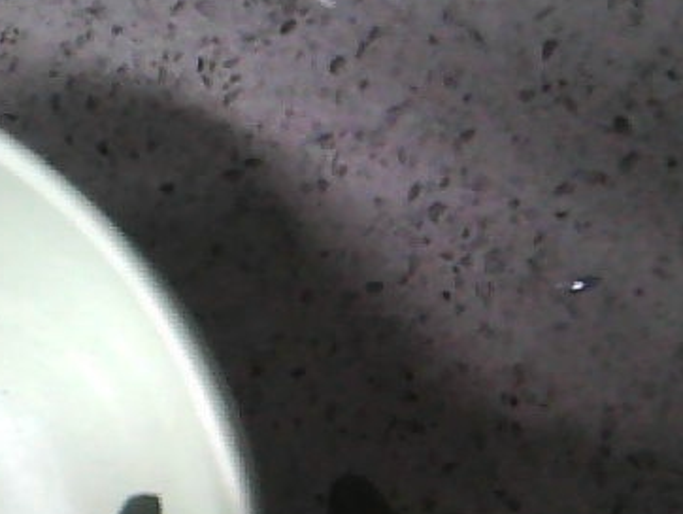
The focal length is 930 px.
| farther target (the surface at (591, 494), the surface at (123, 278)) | surface at (591, 494) |
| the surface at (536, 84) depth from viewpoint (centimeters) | 15 |
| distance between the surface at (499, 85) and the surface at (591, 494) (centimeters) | 7 |
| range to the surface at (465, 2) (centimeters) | 15 |
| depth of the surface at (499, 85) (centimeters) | 15 |
